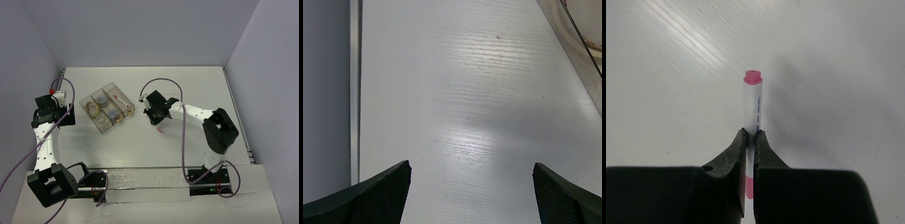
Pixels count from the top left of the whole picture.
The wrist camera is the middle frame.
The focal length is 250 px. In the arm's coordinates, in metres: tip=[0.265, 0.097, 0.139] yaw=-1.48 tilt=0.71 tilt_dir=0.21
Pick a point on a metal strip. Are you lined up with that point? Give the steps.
Metal strip: at (354, 79)
Where the gripper would land if lowered vertically: (488, 133)
Error right in the image ~ -0.156 m
Error up in the image ~ 0.059 m
Image right, in the arm's axes = (cos(yaw), sin(yaw)) = (cos(-1.48), sin(-1.48)) = (0.091, -0.996)
Image up, in the arm's axes = (-sin(yaw), cos(yaw)) = (0.996, 0.091)
Move = error right * image right + error up * image up = -0.156 * (0.091, -0.996) + 0.059 * (0.996, 0.091) = (0.045, 0.161) m
New position = tip + move = (0.265, 0.097) + (0.045, 0.161) = (0.310, 0.258) m
Distance to move = sqrt(0.045**2 + 0.161**2) = 0.167 m
Lined up (within 0.02 m)? 0.167 >= 0.02, so no
